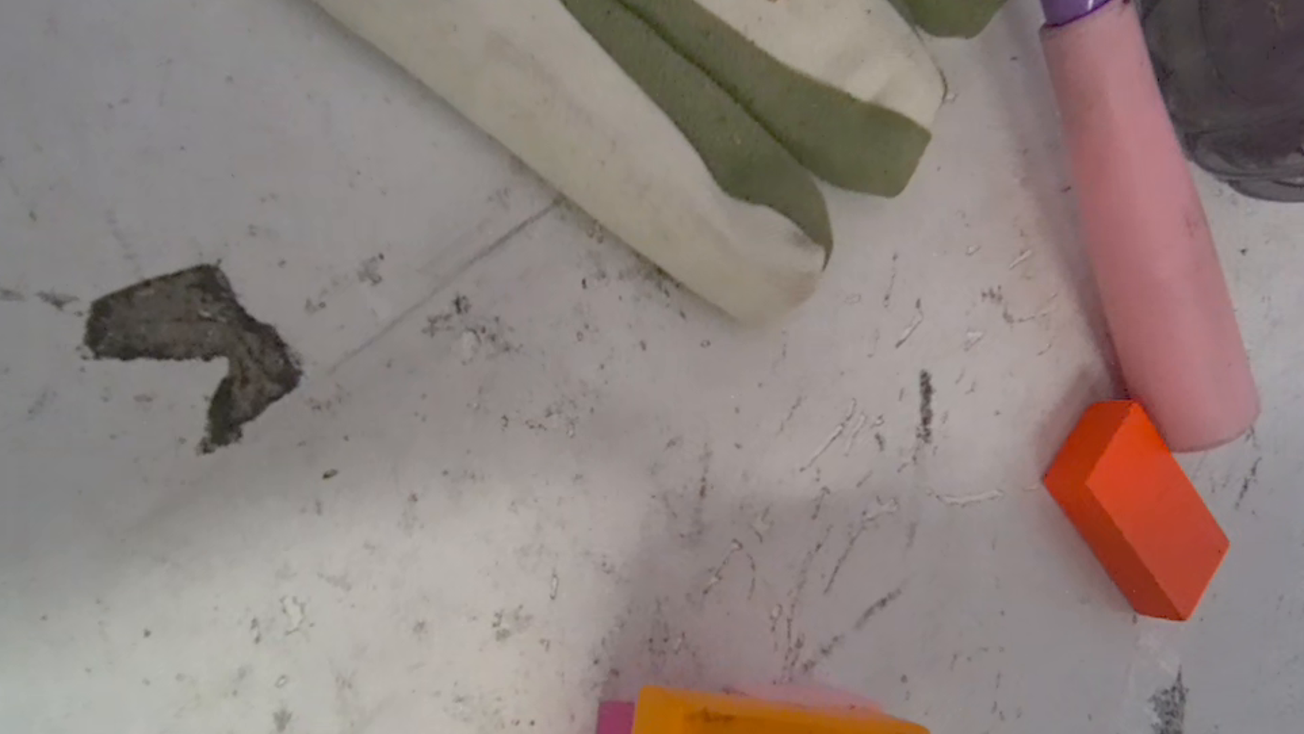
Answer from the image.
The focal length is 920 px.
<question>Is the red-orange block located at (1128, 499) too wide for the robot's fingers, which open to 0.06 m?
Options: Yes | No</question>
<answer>No</answer>
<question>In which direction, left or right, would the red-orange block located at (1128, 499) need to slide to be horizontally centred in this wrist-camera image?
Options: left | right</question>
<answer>left</answer>
